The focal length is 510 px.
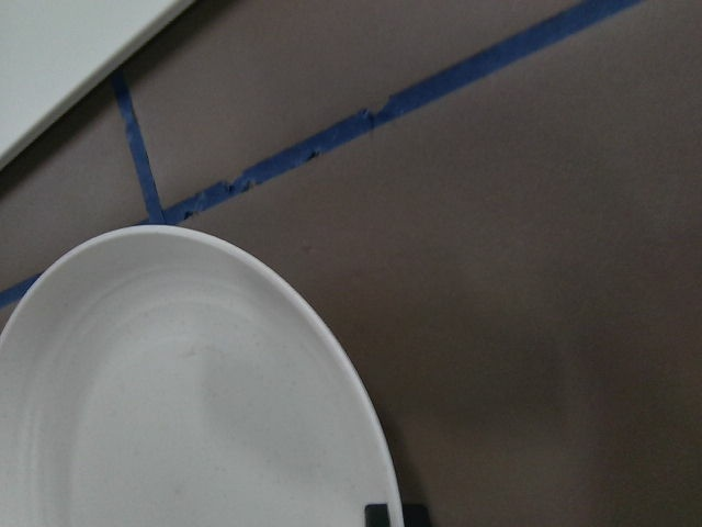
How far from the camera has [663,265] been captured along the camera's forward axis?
175 mm

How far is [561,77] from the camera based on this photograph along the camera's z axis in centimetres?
18.7

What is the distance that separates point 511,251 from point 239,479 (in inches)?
5.63

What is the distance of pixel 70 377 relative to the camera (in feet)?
0.781

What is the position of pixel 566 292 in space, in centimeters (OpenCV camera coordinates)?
(7.9, 1.1, 18.8)

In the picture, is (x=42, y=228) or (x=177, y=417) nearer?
(x=177, y=417)

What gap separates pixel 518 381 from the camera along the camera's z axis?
195mm

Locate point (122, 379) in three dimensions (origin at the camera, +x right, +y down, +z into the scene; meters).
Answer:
(-0.105, 0.054, 0.232)

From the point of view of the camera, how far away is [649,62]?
0.175 m

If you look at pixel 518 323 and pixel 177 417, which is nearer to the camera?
pixel 518 323

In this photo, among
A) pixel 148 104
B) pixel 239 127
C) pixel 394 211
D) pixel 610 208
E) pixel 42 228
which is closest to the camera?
pixel 610 208

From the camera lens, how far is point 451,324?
0.674ft

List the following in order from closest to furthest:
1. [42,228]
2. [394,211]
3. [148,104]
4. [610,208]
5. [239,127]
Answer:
[610,208] < [394,211] < [239,127] < [148,104] < [42,228]

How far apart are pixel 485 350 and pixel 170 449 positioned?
0.466 ft

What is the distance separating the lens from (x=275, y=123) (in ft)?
0.779

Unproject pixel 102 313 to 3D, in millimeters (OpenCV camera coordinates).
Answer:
(-111, 23, 225)

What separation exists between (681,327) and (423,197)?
103mm

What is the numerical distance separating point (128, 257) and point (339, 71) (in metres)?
0.120

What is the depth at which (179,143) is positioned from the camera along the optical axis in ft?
0.857

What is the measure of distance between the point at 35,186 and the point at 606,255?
0.314 metres

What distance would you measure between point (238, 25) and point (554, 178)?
0.164m

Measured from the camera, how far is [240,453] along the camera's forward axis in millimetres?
209
